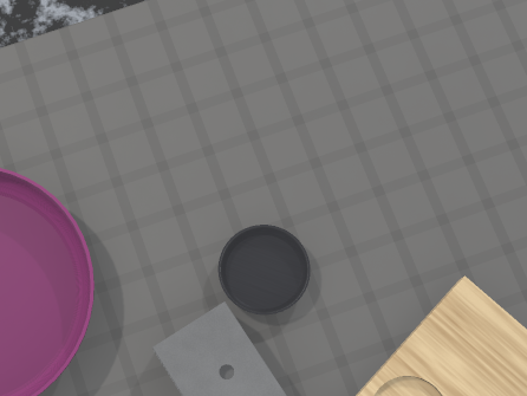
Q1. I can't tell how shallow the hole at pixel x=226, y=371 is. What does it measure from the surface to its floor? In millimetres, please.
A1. 4

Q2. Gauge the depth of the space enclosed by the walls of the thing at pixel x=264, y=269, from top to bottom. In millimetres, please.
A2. 7

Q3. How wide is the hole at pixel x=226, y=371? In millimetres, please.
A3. 9

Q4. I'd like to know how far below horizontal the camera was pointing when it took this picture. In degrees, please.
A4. 72

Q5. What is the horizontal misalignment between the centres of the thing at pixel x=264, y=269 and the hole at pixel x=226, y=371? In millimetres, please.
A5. 72

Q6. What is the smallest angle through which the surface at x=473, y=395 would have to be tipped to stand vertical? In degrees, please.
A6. 90

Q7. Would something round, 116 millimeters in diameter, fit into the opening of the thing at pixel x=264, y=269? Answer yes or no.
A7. No.

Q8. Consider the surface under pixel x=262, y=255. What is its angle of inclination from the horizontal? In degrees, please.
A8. 0

